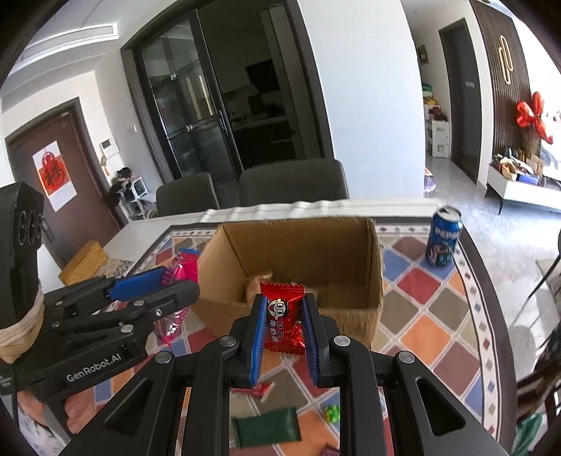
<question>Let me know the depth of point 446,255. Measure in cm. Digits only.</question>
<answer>31.6</answer>
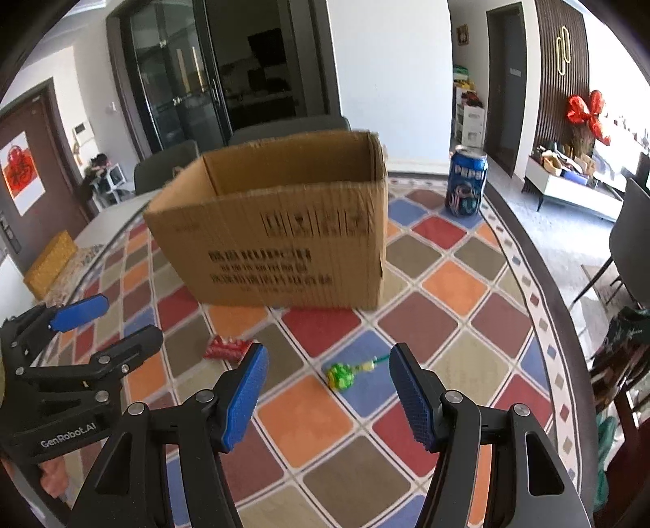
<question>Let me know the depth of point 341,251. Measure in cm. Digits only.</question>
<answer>20.2</answer>
